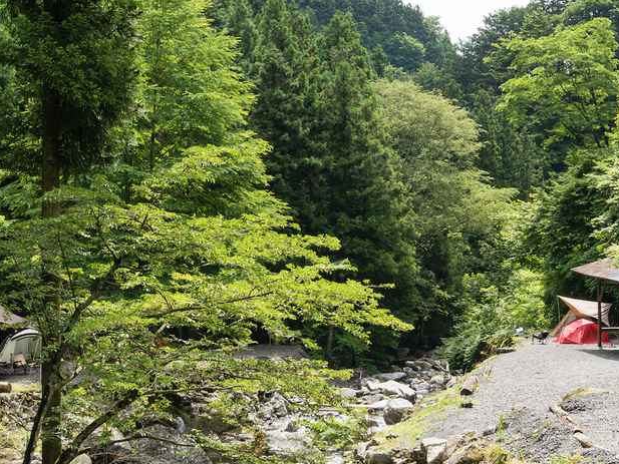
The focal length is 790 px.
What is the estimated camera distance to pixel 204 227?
8366 mm

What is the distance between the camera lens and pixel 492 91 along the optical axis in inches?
2017

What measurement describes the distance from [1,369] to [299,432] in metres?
9.80

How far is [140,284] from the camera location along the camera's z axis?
8384 mm

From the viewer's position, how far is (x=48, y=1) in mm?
10693

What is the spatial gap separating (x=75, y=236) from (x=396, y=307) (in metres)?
23.1

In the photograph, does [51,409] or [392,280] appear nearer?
[51,409]

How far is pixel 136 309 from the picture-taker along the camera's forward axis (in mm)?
8722

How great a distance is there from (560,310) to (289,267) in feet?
65.3

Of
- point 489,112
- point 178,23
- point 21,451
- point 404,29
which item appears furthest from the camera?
point 404,29

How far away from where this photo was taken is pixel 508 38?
49.4 metres

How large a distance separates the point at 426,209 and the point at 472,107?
15724mm

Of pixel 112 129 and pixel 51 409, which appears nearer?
pixel 51 409

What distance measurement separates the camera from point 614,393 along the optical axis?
13322 millimetres

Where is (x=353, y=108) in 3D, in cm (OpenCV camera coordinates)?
(178, -489, 3116)

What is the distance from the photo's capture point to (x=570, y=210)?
2563 centimetres

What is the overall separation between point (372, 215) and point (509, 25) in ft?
103

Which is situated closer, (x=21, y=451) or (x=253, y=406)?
(x=253, y=406)

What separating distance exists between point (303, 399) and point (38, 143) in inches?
230

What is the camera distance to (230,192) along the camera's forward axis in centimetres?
2024

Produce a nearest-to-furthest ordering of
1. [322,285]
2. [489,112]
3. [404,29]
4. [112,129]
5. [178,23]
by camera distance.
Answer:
[322,285], [112,129], [178,23], [489,112], [404,29]

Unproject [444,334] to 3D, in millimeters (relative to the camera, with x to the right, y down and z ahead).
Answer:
(6083, 4571, 35024)

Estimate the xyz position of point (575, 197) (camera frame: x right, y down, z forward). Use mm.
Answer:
(8820, -1130, 25499)
